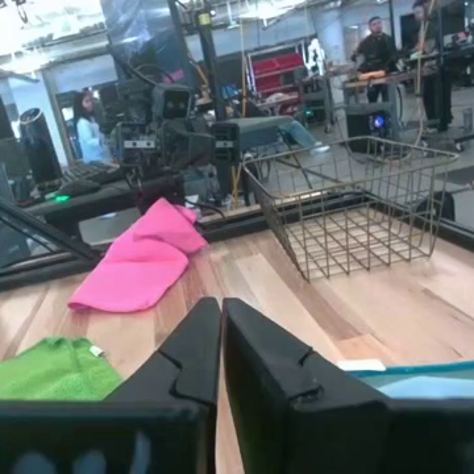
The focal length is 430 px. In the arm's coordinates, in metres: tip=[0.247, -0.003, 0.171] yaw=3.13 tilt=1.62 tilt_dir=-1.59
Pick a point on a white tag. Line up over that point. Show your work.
White tag: at (362, 364)
Where the gripper would land: below the image
Gap right in the image ≈ 0.115 m
Gap up in the image ≈ 0.211 m
Image right, in the arm's axes = (cos(yaw), sin(yaw)) = (cos(3.13), sin(3.13)) = (-1.000, 0.012)
Image up, in the arm's axes = (-sin(yaw), cos(yaw)) = (-0.012, -1.000)
Move = gap right × image right + gap up × image up = 0.115 × (-1.000, 0.012) + 0.211 × (-0.012, -1.000) = (-0.118, -0.210) m
Goal = tip + move = (0.247, -0.003) + (-0.118, -0.210) = (0.129, -0.213) m
Length of the move = √((-0.118)² + (-0.210)²) = 0.241 m
Lined up already (within 0.02 m)? 0.241 ≥ 0.02, so no
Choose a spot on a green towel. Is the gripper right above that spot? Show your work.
Green towel: at (54, 373)
Where the gripper would land: below the image
Gap right in the image ≈ -0.177 m
Gap up in the image ≈ 0.286 m
Image right, in the arm's axes = (cos(yaw), sin(yaw)) = (cos(3.13), sin(3.13)) = (-1.000, 0.012)
Image up, in the arm's axes = (-sin(yaw), cos(yaw)) = (-0.012, -1.000)
Move = gap right × image right + gap up × image up = -0.177 × (-1.000, 0.012) + 0.286 × (-0.012, -1.000) = (0.174, -0.288) m
Goal = tip + move = (0.247, -0.003) + (0.174, -0.288) = (0.421, -0.291) m
Length of the move = √(0.174² + (-0.288)²) = 0.336 m
Lined up (within 0.02 m)? 0.336 ≥ 0.02, so no
